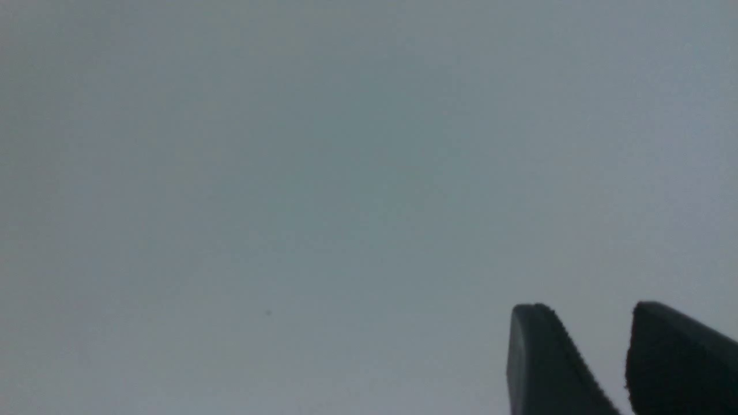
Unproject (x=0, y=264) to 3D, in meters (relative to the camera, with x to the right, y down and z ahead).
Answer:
(-0.244, 0.030, 0.336)

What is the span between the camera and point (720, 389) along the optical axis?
0.082 m

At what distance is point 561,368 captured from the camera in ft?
0.290

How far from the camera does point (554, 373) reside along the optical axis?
87 millimetres

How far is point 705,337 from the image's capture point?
3.63 inches

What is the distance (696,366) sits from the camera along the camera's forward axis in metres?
0.088

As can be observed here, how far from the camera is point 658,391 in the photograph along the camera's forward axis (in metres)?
0.100

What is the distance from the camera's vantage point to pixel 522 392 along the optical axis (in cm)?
8.3

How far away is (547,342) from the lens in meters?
0.094

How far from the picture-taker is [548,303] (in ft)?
1.017
